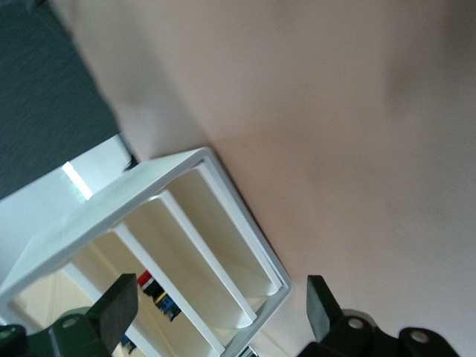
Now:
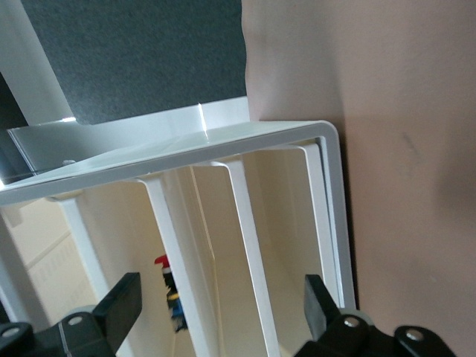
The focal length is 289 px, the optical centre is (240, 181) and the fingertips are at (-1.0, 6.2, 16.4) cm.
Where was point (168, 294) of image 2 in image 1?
[154, 300]
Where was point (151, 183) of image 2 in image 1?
[119, 227]
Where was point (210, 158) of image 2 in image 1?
[149, 196]
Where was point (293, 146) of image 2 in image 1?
[191, 168]
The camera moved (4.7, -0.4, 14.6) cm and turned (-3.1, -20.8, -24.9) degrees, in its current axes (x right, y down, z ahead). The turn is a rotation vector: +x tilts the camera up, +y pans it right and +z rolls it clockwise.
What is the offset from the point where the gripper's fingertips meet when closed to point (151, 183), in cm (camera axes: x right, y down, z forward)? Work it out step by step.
Same point in image 1: (119, 227)
Lens distortion: small
With the camera's turn undone = (119, 227) rotated by (3.1, 20.8, 24.9) degrees = (224, 179)
Parallax in x = 224 - 151 = 73 px
Pixels from centre = 224 - 240 = -16 px
Depth = (focal length · move right - pixels from centre · move ahead) / parallax = (289 · 4.7 - (-16) · 14.6) / 73 = (1358.3 - (-233.6)) / 73 = 1591.9 / 73 = 21.8 cm
Right of the camera = (x - centre x) · depth / focal length = (151 - 240) · 21.8 / 289 = -6.7 cm
Down from the camera = (y - centre y) · depth / focal length = (183 - 181) · 21.8 / 289 = 0.2 cm
From the fingertips = (right, down, depth) - fingertips = (-6.7, 0.2, 21.8) - (-1.0, 6.2, 16.4) = (-5.7, -6.0, 5.4) cm
Between the fingers? no
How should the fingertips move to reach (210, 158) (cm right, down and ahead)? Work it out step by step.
Same point in image 1: (149, 196)
Lens distortion: small
With the camera's turn undone = (149, 196) rotated by (3.1, 20.8, 24.9) degrees = (259, 164)
Parallax in x = 259 - 210 = 49 px
Pixels from centre = 259 - 240 = 19 px
Depth = (focal length · move right - pixels from centre · move ahead) / parallax = (289 · 4.7 - 19 · 14.6) / 49 = (1358.3 - 277.4) / 49 = 1080.9 / 49 = 22.1 cm
Right of the camera = (x - centre x) · depth / focal length = (210 - 240) · 22.1 / 289 = -2.3 cm
Down from the camera = (y - centre y) · depth / focal length = (158 - 181) · 22.1 / 289 = -1.8 cm
From the fingertips = (right, down, depth) - fingertips = (-2.3, -1.8, 22.1) - (-1.0, 6.2, 16.4) = (-1.3, -8.0, 5.7) cm
Between the fingers? no
